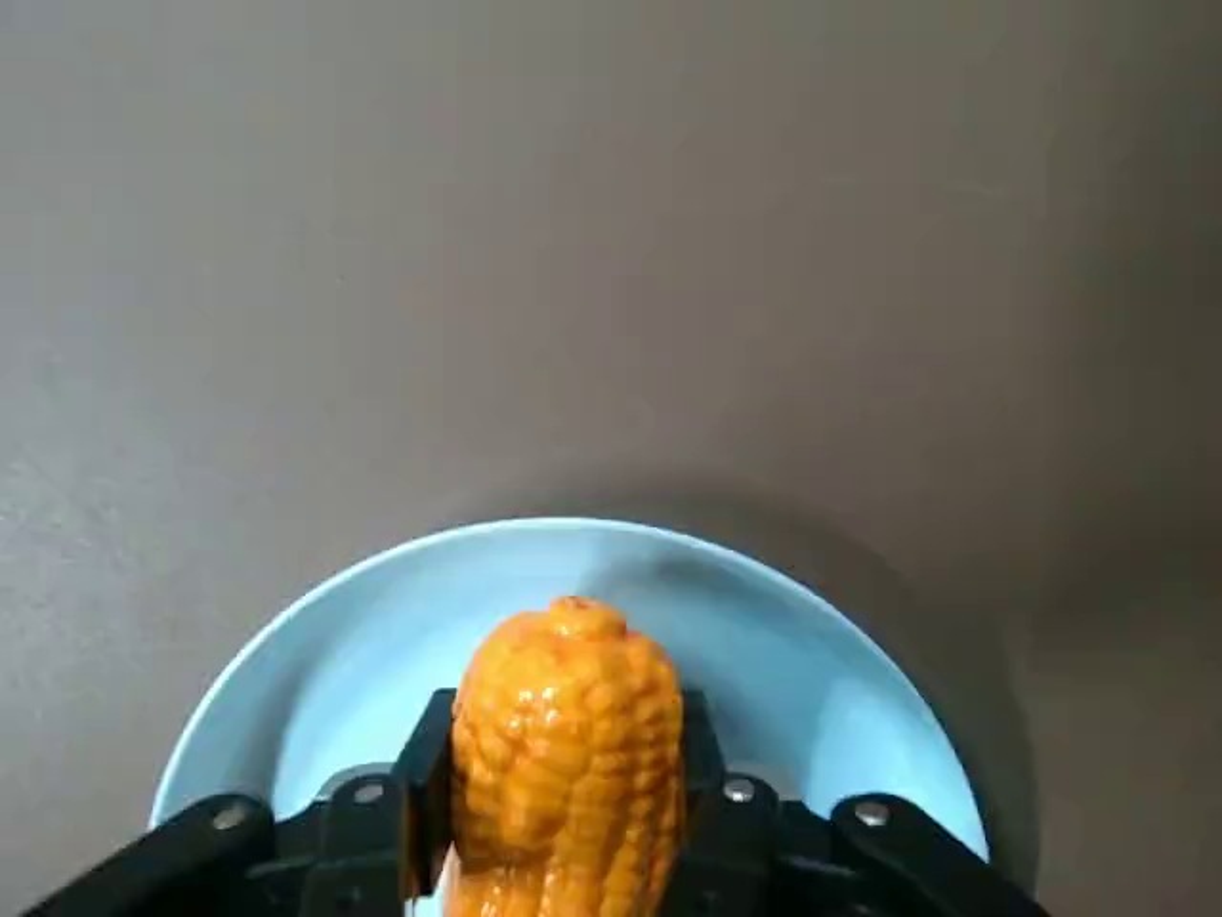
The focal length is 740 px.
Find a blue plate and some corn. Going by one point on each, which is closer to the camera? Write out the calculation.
Blue plate: at (816, 715), depth ≈ 16.6 cm
Corn: at (566, 803), depth ≈ 11.7 cm
Compare the depths: 11.7 < 16.6
Closer: corn
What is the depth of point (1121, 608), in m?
0.17
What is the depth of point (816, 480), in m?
0.17
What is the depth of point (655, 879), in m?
0.12
